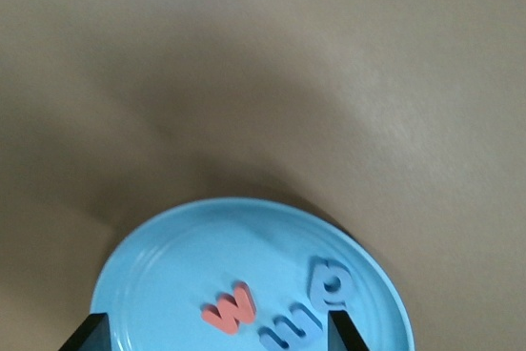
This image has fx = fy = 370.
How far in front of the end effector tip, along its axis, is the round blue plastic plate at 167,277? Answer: 7.4cm
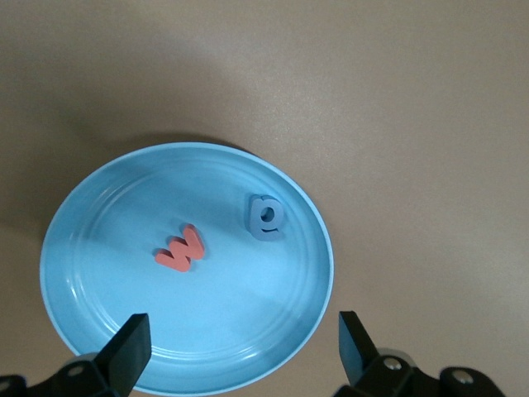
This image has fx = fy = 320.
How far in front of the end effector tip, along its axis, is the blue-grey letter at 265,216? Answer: 7.0cm
